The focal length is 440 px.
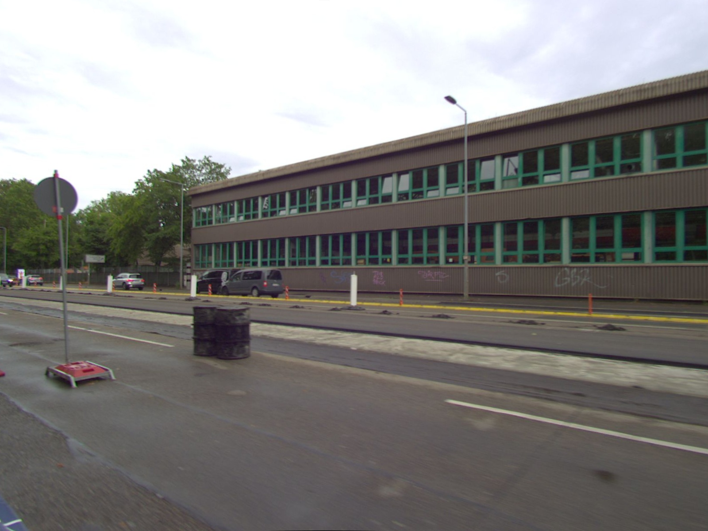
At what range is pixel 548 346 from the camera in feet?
28.0

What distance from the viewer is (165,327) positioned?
13.0 m

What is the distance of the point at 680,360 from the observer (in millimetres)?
7282

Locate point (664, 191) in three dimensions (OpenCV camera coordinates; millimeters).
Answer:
(14630, -3417, 21839)

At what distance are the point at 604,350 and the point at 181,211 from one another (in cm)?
4574

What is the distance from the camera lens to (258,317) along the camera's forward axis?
14356 millimetres

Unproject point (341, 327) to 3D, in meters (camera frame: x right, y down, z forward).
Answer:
(-0.34, 1.61, 11.84)

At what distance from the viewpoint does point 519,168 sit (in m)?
31.3

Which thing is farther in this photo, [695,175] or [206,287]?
[206,287]

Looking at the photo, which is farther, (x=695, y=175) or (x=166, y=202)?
(x=166, y=202)

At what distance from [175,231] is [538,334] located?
41.7 metres

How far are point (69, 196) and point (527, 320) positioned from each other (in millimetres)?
11820

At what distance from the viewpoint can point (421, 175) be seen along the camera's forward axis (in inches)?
1310

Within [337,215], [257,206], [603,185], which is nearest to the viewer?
[603,185]

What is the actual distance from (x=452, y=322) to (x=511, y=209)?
16.0 meters

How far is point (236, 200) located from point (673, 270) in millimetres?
33605

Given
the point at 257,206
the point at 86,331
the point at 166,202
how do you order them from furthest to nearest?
the point at 257,206
the point at 166,202
the point at 86,331

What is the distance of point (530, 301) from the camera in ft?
80.2

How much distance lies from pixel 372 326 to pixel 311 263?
27.4m

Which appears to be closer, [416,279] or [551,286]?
[551,286]

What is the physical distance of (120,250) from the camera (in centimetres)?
4899

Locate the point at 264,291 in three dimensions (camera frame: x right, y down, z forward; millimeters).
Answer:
(-5342, 1508, 25882)

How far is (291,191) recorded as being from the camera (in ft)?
122
